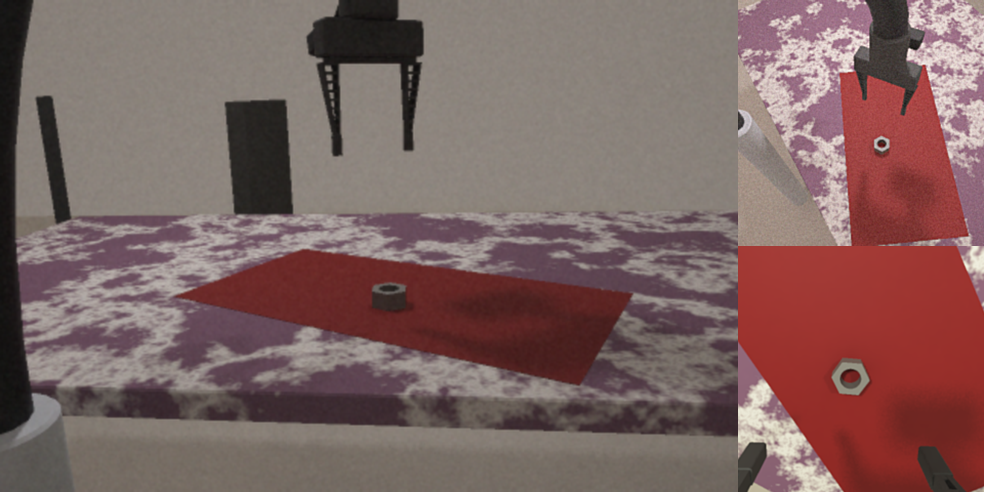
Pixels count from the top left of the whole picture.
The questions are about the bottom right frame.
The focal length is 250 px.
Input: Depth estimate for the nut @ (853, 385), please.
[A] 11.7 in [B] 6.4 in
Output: [A]
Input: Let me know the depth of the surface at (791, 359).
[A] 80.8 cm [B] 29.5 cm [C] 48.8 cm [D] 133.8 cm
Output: [B]
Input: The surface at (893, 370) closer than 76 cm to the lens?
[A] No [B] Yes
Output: [B]
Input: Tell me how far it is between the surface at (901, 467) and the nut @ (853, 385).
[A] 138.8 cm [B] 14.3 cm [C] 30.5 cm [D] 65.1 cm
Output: [B]
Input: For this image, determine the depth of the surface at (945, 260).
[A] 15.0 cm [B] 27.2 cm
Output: [B]
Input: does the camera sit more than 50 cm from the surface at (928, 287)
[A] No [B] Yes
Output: [A]
